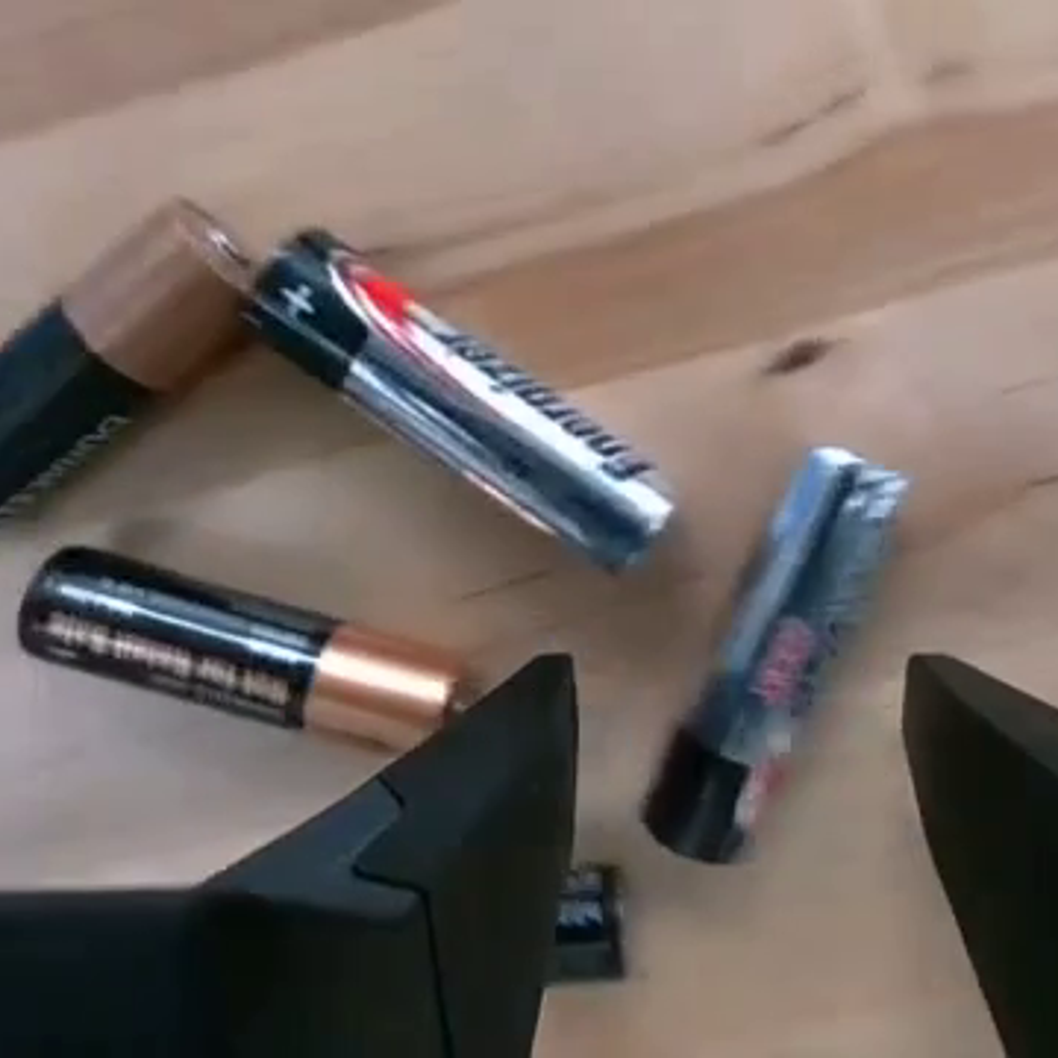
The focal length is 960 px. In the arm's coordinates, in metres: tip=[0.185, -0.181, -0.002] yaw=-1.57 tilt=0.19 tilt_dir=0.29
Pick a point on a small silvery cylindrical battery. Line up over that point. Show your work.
Small silvery cylindrical battery: at (774, 648)
Where the gripper would land: (747, 673)
Error right in the picture ≈ 0.003 m
Error up in the picture ≈ 0.003 m
Picture right, in the arm's axes = (cos(yaw), sin(yaw)) = (cos(-1.57), sin(-1.57)) = (0.001, -1.000)
Picture up, in the arm's axes = (-sin(yaw), cos(yaw)) = (1.000, 0.001)
Move = error right × picture right + error up × picture up = 0.003 × (0.001, -1.000) + 0.003 × (1.000, 0.001) = (0.003, -0.003) m
New position = tip + move = (0.185, -0.181) + (0.003, -0.003) = (0.188, -0.184) m
Distance to move = √(0.003² + (-0.003)²) = 0.004 m
Lined up before the move (within 0.02 m)? 0.004 < 0.02, so yes
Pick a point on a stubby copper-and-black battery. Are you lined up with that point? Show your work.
Stubby copper-and-black battery: at (57, 374)
Where the gripper would land: (747, 673)
Error right in the picture ≈ -0.077 m
Error up in the picture ≈ 0.035 m
Picture right, in the arm's axes = (cos(yaw), sin(yaw)) = (cos(-1.57), sin(-1.57)) = (0.001, -1.000)
Picture up, in the arm's axes = (-sin(yaw), cos(yaw)) = (1.000, 0.001)
Move = error right × picture right + error up × picture up = -0.077 × (0.001, -1.000) + 0.035 × (1.000, 0.001) = (0.035, 0.077) m
New position = tip + move = (0.185, -0.181) + (0.035, 0.077) = (0.220, -0.104) m
Distance to move = √(0.035² + 0.077²) = 0.085 m
Lined up (within 0.02 m)? 0.085 ≥ 0.02, so no
